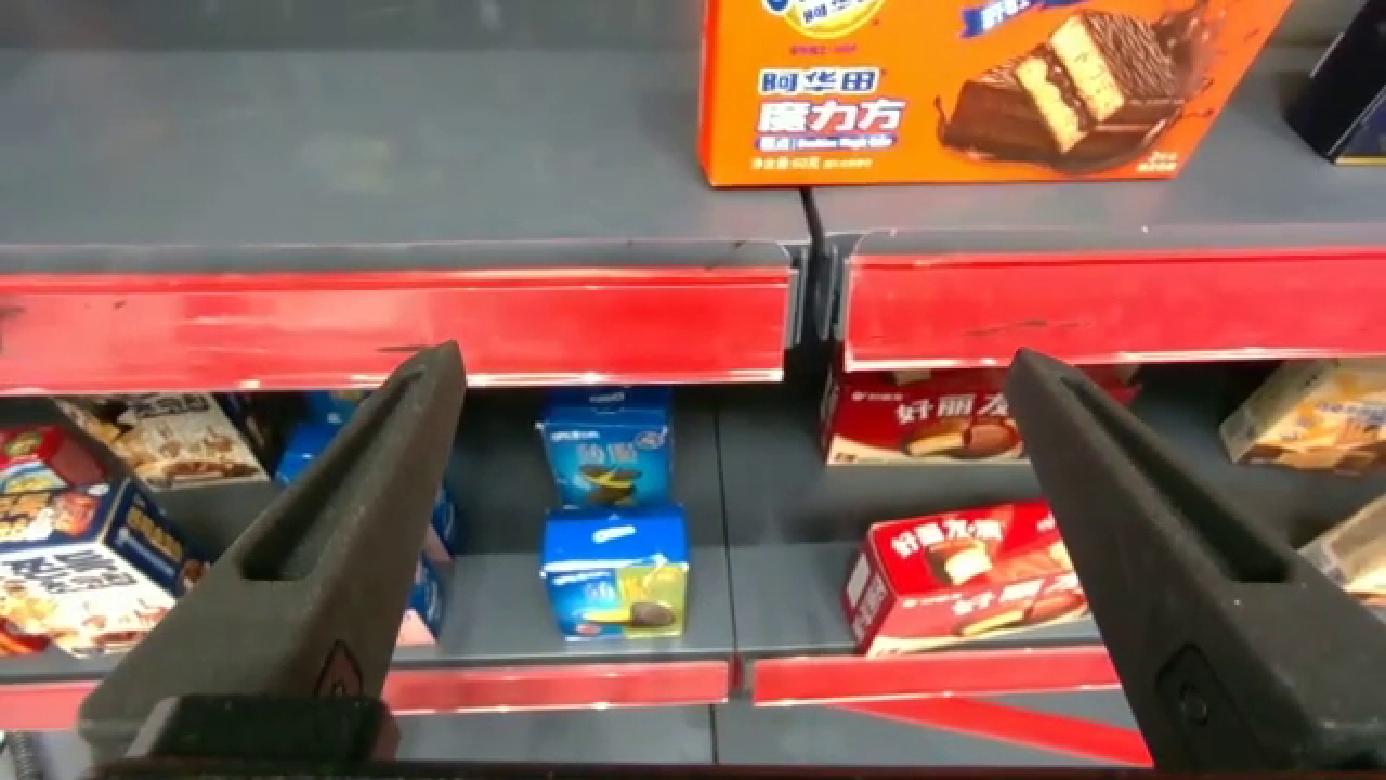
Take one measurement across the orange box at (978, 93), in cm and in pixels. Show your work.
Actual size ≈ 17.8 cm
Edge pixels: (702, 93), (1231, 93)
Size in pixels = 1231 - 702 = 529 px
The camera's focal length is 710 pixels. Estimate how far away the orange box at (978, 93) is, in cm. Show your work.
Distance = focal length * actual size / size in pixels = 710 * 17.8 / 529 = 23.9 cm
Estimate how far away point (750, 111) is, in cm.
23.4
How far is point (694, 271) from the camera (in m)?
0.239
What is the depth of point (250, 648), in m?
0.068
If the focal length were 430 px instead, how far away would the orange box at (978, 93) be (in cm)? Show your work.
Distance = focal length * actual size / size in pixels = 430 * 17.8 / 529 = 14.5 cm
